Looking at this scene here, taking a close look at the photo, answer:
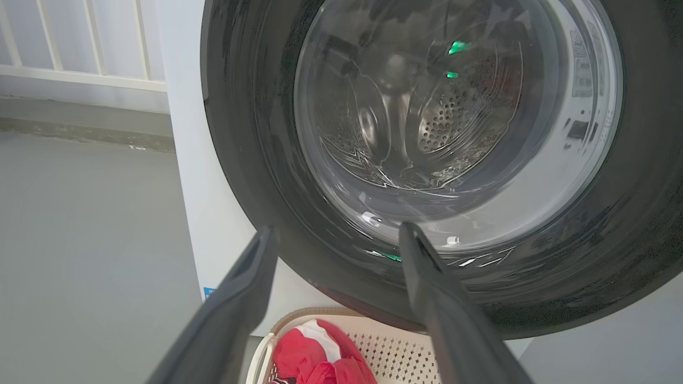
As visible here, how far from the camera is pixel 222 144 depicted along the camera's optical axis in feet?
1.115

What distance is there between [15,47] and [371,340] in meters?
1.478

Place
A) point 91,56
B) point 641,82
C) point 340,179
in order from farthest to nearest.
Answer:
point 91,56 > point 340,179 > point 641,82

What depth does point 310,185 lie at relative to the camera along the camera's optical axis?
0.379 metres

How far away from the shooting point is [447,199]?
41.5cm

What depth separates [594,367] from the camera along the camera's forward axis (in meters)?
0.574

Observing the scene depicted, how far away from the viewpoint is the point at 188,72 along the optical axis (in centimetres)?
32.7

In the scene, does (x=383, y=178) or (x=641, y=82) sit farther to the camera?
(x=383, y=178)

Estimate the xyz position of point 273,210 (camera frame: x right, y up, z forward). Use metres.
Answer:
(-0.081, -0.023, 0.380)

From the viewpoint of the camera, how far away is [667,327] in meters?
0.663

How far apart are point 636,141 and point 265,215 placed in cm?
39.3

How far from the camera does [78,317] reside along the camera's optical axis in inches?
22.05

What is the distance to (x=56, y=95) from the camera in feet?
3.815

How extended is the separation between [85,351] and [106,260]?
8.75 inches

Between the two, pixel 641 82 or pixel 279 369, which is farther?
pixel 279 369

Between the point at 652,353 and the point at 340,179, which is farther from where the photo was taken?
the point at 652,353

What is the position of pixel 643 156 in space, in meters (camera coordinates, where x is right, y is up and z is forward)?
(0.289, 0.033, 0.286)

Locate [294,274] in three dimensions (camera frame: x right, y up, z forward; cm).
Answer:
(-6.8, -12.0, 46.4)

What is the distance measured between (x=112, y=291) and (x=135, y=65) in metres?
0.797

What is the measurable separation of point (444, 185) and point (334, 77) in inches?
7.79

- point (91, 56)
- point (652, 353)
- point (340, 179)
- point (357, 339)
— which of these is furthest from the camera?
point (91, 56)

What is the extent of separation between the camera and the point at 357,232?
391mm

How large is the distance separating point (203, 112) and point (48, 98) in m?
1.306
